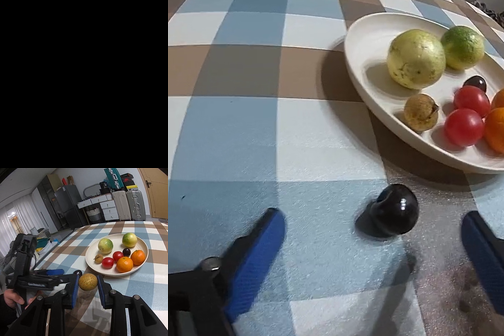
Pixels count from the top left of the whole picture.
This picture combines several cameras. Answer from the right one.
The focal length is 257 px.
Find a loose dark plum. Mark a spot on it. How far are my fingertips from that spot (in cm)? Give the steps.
Where the fingertips would meet: at (371, 209), depth ≈ 13.1 cm
Loose dark plum: at (395, 208), depth ≈ 12.5 cm
Ahead = object depth - fingertip depth = 12.5 - 13.1 = -0.6 cm
Right of the fingertips ≈ 1.2 cm
Down from the fingertips ≈ -0.2 cm
Distance = sqrt(ahead^2 + right^2 + down^2) = sqrt((-0.6)^2 + 1.2^2 + (-0.2)^2) = 1.4 cm
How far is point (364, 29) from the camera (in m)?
0.222
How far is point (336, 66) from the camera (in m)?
0.209
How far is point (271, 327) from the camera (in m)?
0.089
